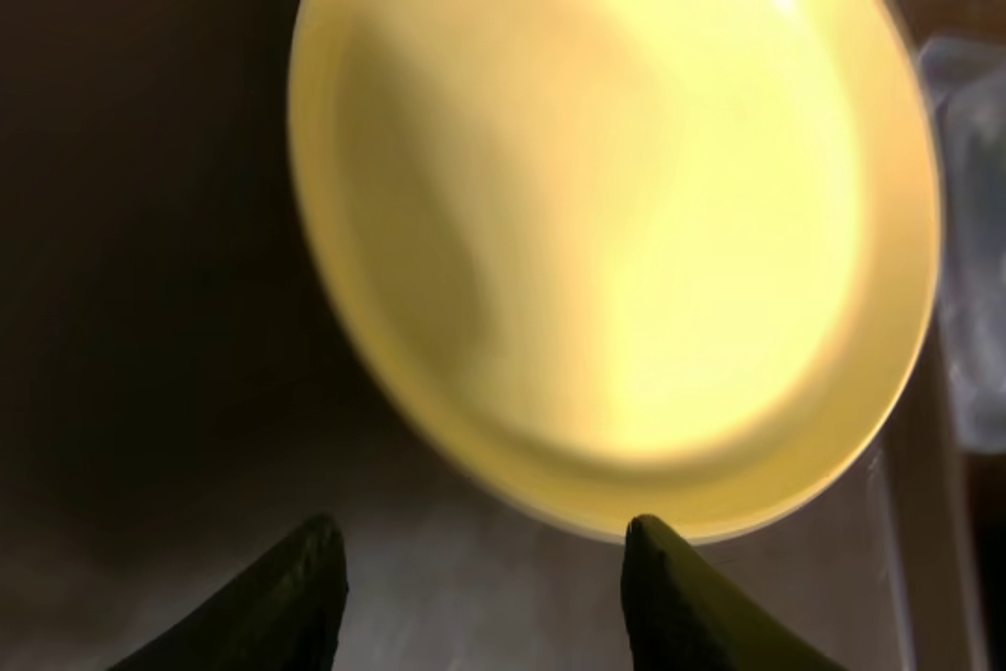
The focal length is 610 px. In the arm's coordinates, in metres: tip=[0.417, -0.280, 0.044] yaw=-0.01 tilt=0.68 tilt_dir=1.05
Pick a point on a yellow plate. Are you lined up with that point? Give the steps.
Yellow plate: pixel (617, 192)
Where the gripper would land if lowered vertically: (398, 507)
Gap right in the picture ≈ 0.057 m
Gap up in the picture ≈ 0.080 m
Picture right, in the arm's axes = (cos(yaw), sin(yaw)) = (cos(-0.01), sin(-0.01)) = (1.000, -0.010)
Picture up, in the arm's axes = (-sin(yaw), cos(yaw)) = (0.010, 1.000)
Move = gap right × picture right + gap up × picture up = 0.057 × (1.000, -0.010) + 0.080 × (0.010, 1.000) = (0.058, 0.079) m
New position = tip + move = (0.417, -0.280) + (0.058, 0.079) = (0.475, -0.201) m
Length of the move = √(0.058² + 0.079²) = 0.098 m
Lined up (within 0.02 m)? 0.098 ≥ 0.02, so no
